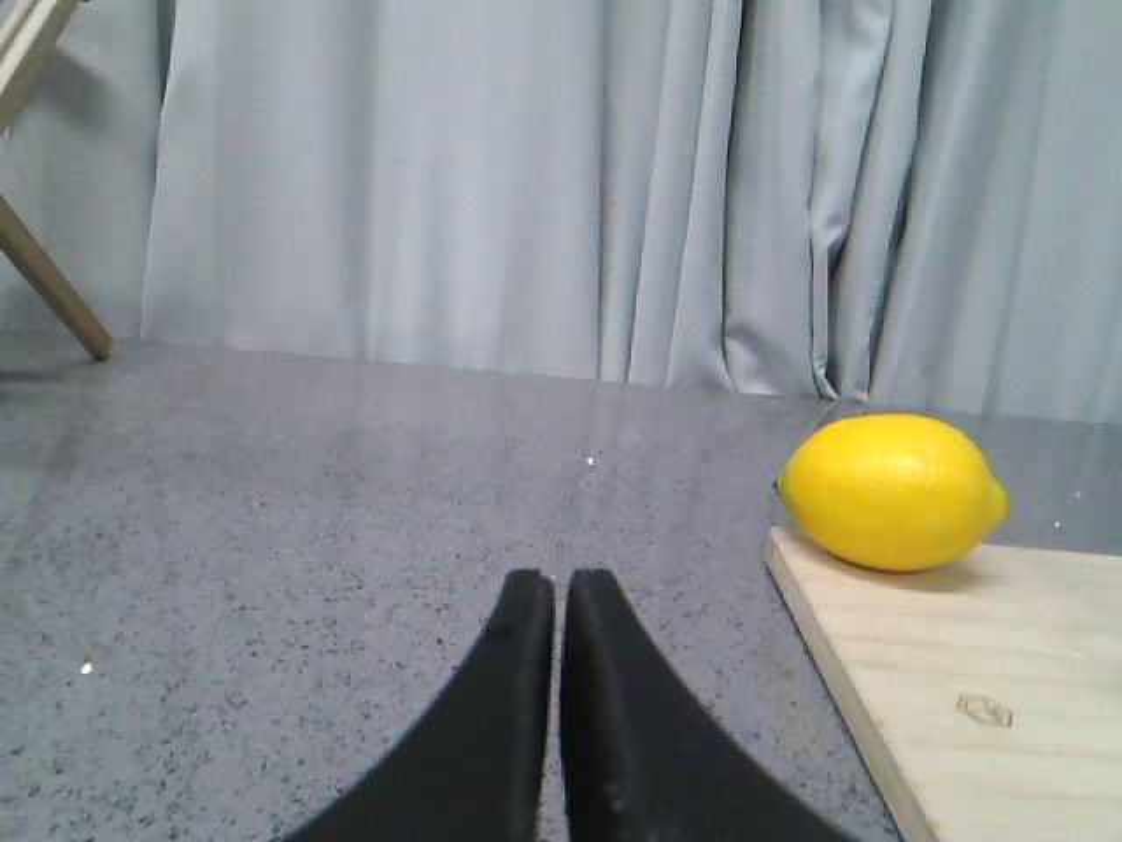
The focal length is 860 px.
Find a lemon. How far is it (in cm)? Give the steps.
Location: (894, 492)
Edges: (832, 552), (956, 428)
Apparent size = sqrt((956 - 832)**2 + (552 - 428)**2) = 175 px
Physical size ~ 7.2 cm
Depth = focal length * physical size / apparent size = 860 * 7.2 / 175 = 35.4 cm
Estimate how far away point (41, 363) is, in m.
0.612
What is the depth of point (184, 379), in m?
0.608
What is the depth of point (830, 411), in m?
0.693
